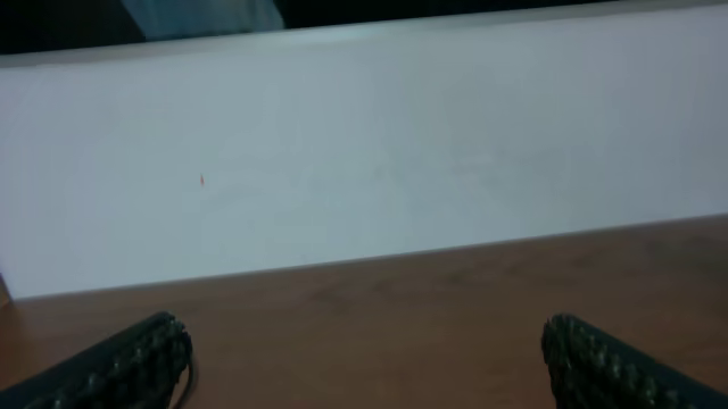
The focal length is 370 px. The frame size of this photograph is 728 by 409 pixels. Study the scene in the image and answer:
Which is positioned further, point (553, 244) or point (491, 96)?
point (553, 244)

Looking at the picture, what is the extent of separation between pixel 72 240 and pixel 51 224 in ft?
0.121

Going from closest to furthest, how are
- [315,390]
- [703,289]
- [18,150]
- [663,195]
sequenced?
1. [315,390]
2. [703,289]
3. [18,150]
4. [663,195]

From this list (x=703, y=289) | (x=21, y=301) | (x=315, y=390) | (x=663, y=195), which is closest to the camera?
(x=315, y=390)

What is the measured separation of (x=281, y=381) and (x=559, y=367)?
36.1 cm

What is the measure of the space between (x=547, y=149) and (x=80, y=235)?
77.4 cm

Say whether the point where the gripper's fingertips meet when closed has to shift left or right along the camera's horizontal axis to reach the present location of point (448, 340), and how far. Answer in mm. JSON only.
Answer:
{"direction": "right", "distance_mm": 95}

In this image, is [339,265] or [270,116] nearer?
[270,116]

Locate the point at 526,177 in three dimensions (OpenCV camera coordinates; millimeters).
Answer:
(270, -45, 625)

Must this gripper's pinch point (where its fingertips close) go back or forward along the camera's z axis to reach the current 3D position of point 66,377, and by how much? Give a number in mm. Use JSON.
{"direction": "back", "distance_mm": 33}

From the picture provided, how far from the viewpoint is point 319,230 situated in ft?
2.020

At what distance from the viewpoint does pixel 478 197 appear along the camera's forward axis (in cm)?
62.7

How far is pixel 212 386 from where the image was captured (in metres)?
0.390

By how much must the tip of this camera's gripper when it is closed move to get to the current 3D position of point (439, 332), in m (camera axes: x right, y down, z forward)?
(0.088, 0.119, 0.345)

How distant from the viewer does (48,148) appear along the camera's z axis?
1.781 feet

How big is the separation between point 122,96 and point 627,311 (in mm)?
738

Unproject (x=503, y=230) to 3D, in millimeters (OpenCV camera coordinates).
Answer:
(239, 45, 649)

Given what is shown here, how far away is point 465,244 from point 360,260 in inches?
7.40

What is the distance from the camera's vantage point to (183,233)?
1.958ft

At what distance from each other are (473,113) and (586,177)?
9.36 inches

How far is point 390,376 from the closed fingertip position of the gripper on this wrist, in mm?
321

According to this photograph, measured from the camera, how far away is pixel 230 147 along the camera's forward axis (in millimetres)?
565

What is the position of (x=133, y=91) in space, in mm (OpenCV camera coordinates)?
(-340, -165, 534)

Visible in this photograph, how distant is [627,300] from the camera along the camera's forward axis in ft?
1.528

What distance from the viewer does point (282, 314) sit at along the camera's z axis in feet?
1.660

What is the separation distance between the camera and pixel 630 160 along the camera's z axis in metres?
0.636
